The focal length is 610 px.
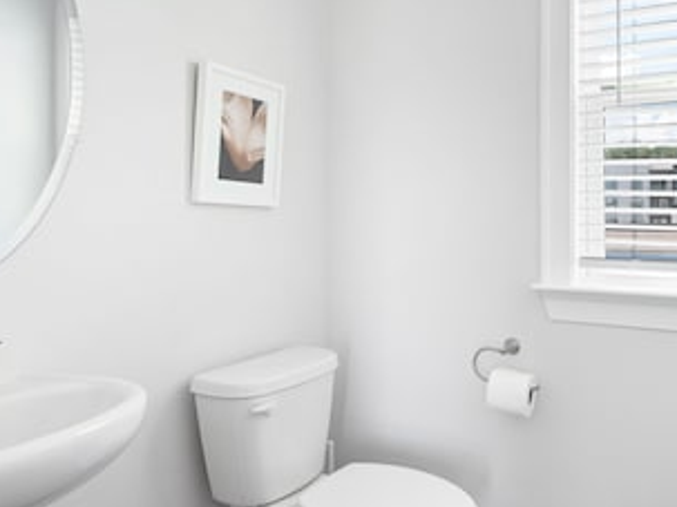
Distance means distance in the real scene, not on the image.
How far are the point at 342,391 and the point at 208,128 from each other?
104 cm

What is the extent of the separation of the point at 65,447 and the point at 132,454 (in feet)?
2.08

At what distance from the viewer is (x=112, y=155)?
1551 millimetres

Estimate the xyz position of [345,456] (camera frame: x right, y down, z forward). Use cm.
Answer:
(4, 71, 221)

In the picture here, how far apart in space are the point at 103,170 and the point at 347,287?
3.08ft

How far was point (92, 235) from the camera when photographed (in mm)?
1524

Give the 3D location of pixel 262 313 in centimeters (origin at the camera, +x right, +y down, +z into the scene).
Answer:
(-22, 18, 198)

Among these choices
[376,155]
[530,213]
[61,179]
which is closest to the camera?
[61,179]

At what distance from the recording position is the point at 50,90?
1.44 m

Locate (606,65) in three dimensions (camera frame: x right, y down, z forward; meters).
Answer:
(0.78, -0.55, 1.65)

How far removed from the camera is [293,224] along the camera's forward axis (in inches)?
82.4

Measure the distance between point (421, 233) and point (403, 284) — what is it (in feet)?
0.61

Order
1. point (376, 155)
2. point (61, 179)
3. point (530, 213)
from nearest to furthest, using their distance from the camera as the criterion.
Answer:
1. point (61, 179)
2. point (530, 213)
3. point (376, 155)

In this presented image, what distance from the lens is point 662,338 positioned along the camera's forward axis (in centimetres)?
156

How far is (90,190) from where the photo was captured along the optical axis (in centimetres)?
151

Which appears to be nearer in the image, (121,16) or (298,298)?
(121,16)

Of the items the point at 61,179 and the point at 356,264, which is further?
the point at 356,264

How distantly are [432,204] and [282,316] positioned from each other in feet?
2.01

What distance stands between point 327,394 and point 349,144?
86cm

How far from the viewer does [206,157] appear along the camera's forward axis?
5.73 feet

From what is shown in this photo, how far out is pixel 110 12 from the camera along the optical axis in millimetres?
1521

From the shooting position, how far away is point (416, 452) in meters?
2.04

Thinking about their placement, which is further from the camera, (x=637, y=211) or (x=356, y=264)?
(x=356, y=264)
